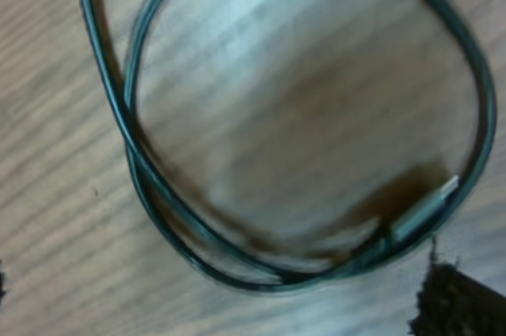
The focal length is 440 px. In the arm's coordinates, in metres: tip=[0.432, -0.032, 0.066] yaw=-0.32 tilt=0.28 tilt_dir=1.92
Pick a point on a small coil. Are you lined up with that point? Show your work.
Small coil: pixel (486, 99)
Spot straight below the gripper: (248, 176)
Offset right in the picture ≈ 0.080 m
Offset up in the picture ≈ 0.033 m
Picture right, in the arm's axes = (cos(yaw), sin(yaw)) = (cos(-0.32), sin(-0.32)) = (0.949, -0.315)
Picture up, in the arm's axes = (-sin(yaw), cos(yaw)) = (0.315, 0.949)
Move = offset right * picture right + offset up * picture up = 0.080 * (0.949, -0.315) + 0.033 * (0.315, 0.949) = (0.086, 0.006) m
Goal = tip + move = (0.432, -0.032) + (0.086, 0.006) = (0.518, -0.026) m
Distance to move = sqrt(0.086^2 + 0.006^2) = 0.086 m
Lined up (within 0.02 m)? 0.086 >= 0.02, so no
